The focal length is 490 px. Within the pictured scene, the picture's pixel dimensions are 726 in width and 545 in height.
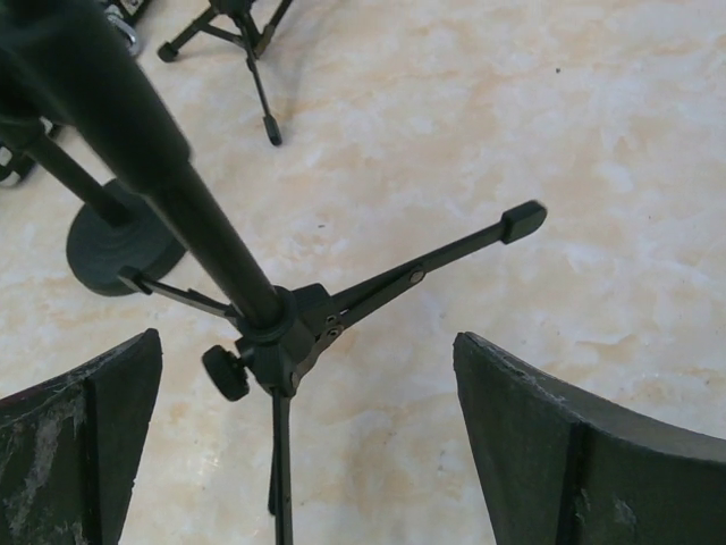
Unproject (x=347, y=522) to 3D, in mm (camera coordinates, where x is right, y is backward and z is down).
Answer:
(-8, -245, 126)

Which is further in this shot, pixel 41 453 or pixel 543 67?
pixel 543 67

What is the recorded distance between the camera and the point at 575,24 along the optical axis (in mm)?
370

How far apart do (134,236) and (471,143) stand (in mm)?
247

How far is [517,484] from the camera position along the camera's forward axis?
0.10 meters

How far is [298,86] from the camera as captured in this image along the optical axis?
407 mm

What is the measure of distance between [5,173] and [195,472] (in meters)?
0.34

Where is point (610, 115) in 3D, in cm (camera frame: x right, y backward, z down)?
(15.7, -32.6, -10.0)

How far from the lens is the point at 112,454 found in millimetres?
107

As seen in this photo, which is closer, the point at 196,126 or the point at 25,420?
the point at 25,420

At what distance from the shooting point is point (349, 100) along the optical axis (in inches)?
15.15

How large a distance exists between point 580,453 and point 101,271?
0.34 meters

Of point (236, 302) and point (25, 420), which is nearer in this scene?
point (25, 420)

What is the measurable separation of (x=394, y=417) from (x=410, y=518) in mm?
49

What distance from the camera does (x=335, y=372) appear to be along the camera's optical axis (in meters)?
0.28

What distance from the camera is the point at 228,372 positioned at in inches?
6.72

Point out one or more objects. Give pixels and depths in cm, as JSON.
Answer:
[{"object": "marbled beige tabletop", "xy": [633, 170], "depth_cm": 30.3}, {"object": "black tripod stand", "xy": [293, 329], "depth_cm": 16.7}]

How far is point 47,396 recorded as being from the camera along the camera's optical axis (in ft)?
0.29
